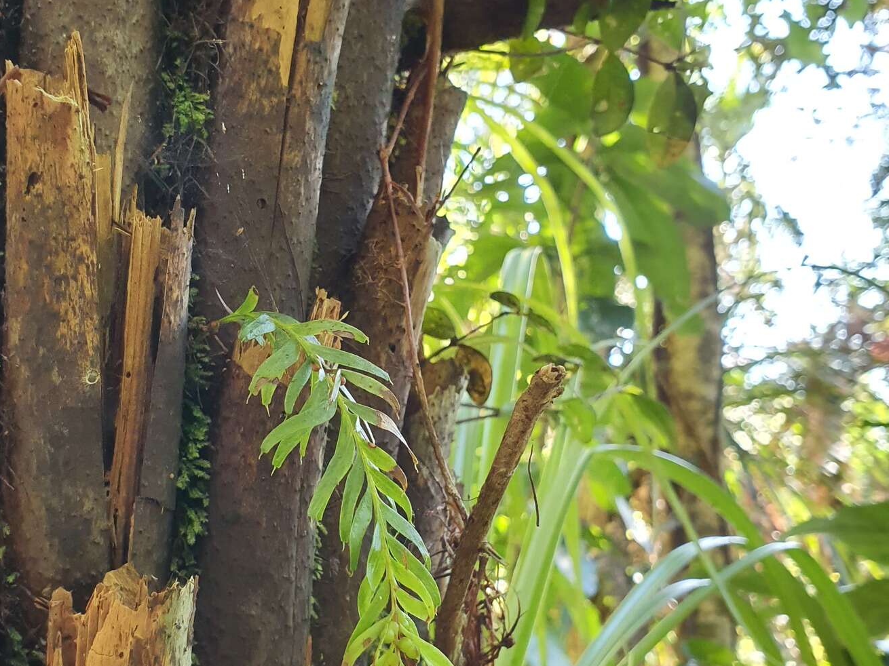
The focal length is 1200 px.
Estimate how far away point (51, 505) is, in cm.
24.8
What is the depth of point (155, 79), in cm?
27.9
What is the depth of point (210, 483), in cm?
26.9
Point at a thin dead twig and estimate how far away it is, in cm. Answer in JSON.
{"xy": [492, 502], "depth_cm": 25.3}
